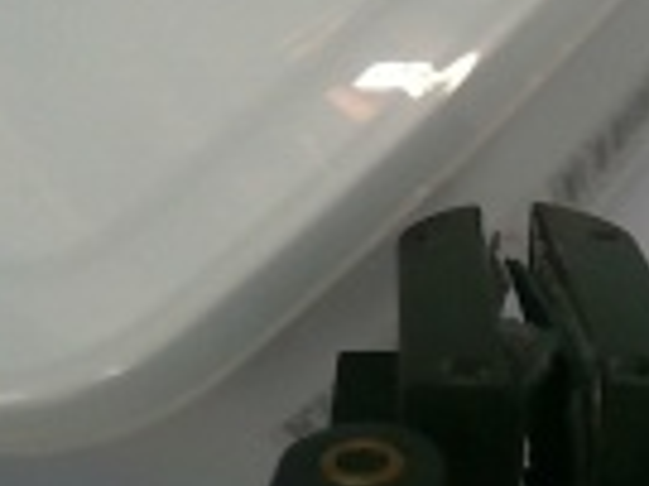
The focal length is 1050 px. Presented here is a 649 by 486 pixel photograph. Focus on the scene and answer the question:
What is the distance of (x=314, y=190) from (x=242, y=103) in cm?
1.3

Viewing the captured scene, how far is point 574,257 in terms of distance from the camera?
90mm

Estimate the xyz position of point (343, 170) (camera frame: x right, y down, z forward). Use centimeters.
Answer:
(0.2, -0.7, 9.7)

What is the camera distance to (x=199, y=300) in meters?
0.096

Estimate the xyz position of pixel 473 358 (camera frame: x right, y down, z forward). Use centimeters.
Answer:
(1.1, 0.9, 7.7)

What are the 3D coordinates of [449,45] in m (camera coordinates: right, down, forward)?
(0.012, -0.019, 0.099)

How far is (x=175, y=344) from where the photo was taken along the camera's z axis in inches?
3.76

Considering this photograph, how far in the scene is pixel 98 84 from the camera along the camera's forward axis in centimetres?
10.9

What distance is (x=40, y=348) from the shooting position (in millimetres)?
98

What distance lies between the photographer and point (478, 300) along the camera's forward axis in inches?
3.27

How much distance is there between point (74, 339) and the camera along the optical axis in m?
0.098

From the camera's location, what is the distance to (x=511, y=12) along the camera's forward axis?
0.321 ft

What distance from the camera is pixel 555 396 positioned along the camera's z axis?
8.2 cm
